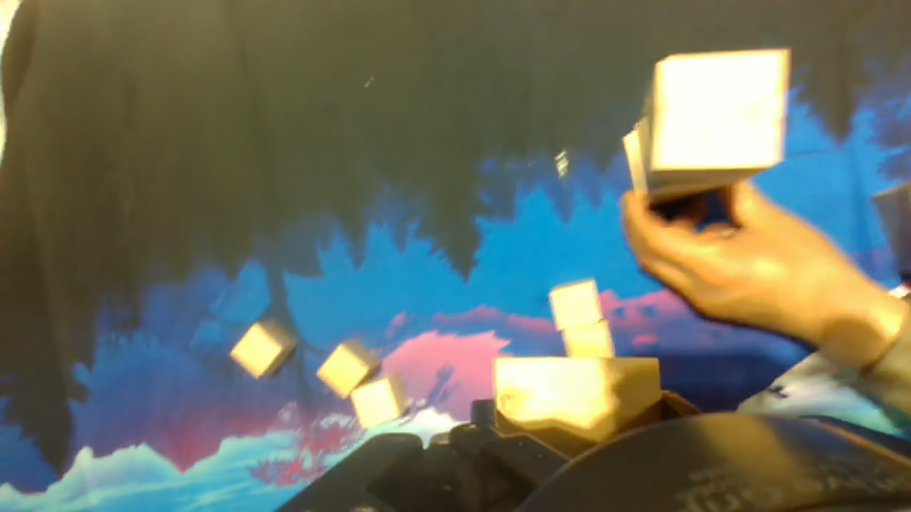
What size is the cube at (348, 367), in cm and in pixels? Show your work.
Actual size ~ 3.9 cm
Edges: (331, 387), (365, 349)
Size in the image = sqrt((365 - 331)**2 + (387 - 349)**2) = 51 px
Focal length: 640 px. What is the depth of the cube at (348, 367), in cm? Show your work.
Depth = focal length * actual size / size in the image = 640 * 3.9 / 51 = 48.9 cm
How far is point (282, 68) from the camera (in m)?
0.52
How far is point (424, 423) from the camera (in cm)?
51.4
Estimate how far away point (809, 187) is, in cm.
45.8
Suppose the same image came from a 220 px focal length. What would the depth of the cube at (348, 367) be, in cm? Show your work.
Depth = focal length * actual size / size in the image = 220 * 3.9 / 51 = 16.8 cm
